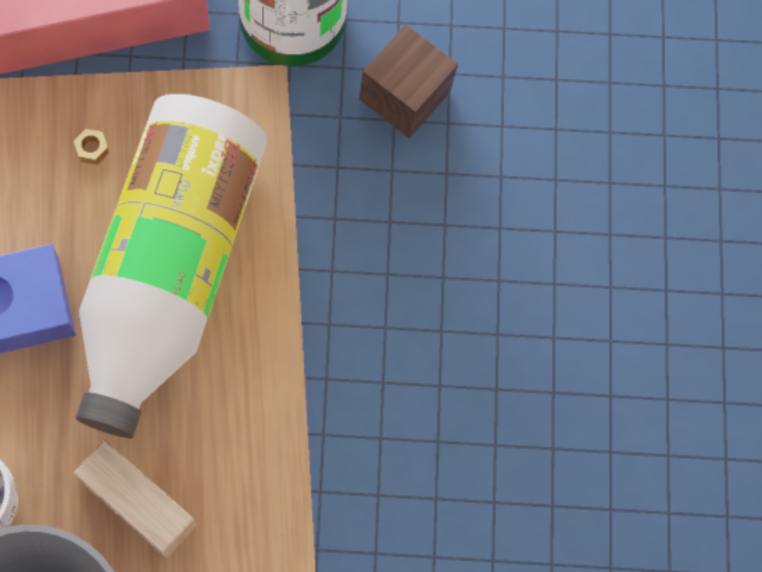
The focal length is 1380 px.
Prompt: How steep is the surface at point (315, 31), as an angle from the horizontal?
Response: 90 deg

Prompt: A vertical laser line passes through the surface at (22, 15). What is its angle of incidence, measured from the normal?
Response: 0 deg

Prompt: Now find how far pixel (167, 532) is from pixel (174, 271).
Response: 12.7 cm

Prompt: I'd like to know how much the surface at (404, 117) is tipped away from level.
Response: 90 deg

